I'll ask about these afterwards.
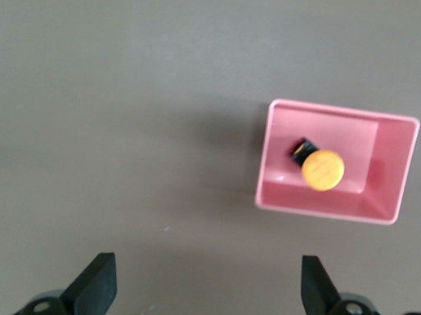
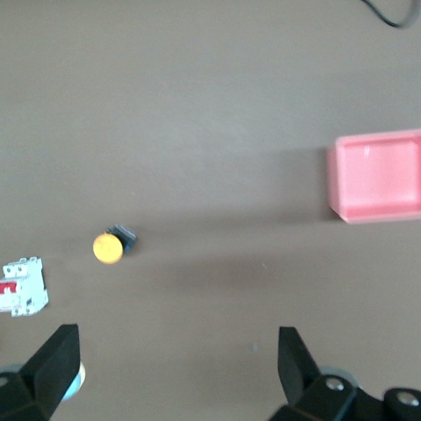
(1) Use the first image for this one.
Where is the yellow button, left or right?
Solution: Right.
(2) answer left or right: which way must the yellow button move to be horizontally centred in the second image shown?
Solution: Right.
